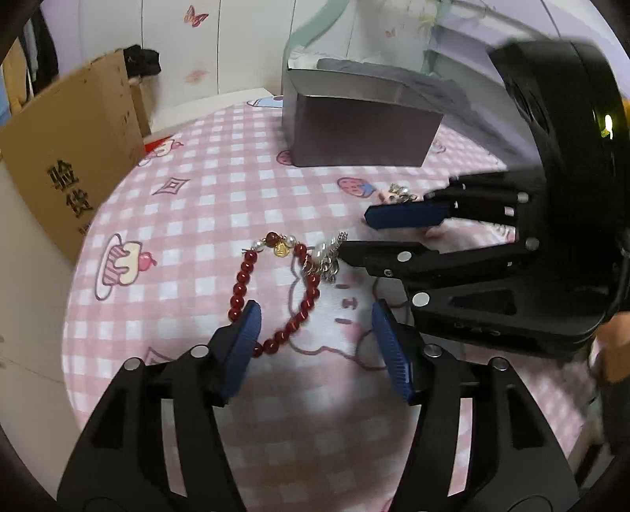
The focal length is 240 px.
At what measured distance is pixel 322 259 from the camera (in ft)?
0.488

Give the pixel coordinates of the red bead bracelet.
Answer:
(276, 292)

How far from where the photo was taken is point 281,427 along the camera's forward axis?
0.292 ft

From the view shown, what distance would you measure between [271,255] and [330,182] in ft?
0.280

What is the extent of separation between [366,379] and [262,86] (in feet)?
4.801

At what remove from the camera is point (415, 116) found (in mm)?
183

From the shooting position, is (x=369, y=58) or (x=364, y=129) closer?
(x=364, y=129)

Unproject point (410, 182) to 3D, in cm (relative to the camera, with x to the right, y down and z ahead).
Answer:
(8.8, -5.7, 21.4)

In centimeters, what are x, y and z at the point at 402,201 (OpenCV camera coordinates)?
(6.9, -3.4, 18.9)

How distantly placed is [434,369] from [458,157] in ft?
0.982

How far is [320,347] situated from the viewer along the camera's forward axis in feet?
0.382

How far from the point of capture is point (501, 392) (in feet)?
0.150

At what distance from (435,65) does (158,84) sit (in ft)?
6.276

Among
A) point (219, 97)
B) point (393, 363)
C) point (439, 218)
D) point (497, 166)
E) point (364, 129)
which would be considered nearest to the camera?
point (393, 363)

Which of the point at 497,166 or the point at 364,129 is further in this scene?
the point at 497,166

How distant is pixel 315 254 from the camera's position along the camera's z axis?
151 millimetres

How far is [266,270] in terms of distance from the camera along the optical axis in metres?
0.140

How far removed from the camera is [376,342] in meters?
0.121
